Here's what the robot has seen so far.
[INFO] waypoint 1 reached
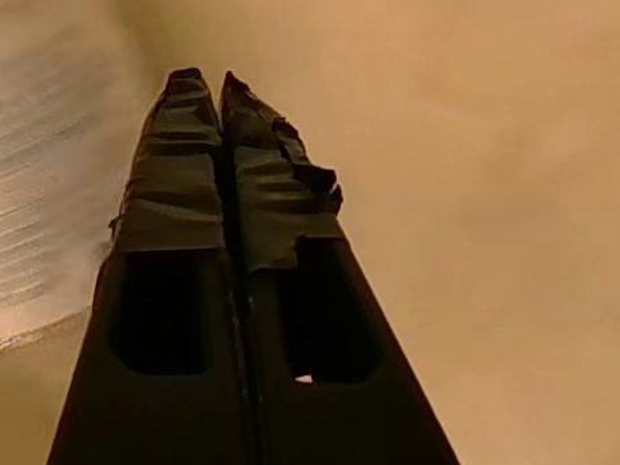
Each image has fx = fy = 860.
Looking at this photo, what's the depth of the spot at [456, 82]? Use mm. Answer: 209
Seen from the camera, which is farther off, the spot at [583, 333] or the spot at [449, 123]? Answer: spot at [583, 333]
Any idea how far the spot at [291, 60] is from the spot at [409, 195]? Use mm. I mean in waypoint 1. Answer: 46
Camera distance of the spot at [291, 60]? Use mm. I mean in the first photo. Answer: 201
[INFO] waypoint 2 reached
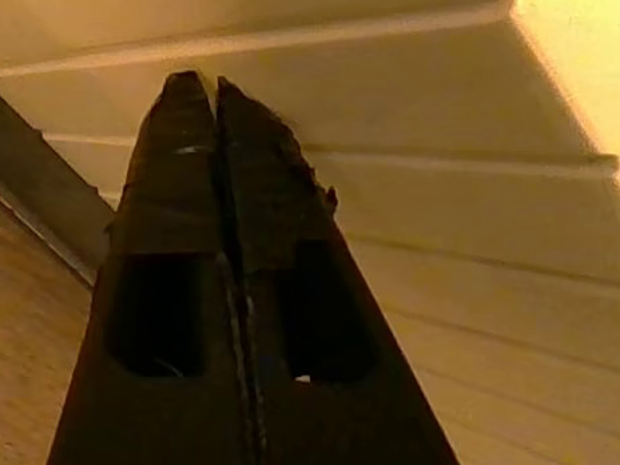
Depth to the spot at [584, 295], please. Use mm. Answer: 116
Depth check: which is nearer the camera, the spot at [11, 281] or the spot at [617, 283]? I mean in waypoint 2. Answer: spot at [617, 283]
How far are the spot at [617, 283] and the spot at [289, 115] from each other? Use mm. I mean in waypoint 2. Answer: 44
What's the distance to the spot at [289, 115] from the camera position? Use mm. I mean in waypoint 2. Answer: 116
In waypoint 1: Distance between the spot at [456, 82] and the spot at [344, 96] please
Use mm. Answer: 26
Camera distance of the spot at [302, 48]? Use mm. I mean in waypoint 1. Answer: 200
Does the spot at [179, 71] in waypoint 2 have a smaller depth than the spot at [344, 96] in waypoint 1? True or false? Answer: True
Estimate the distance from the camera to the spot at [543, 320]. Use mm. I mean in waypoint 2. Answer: 127
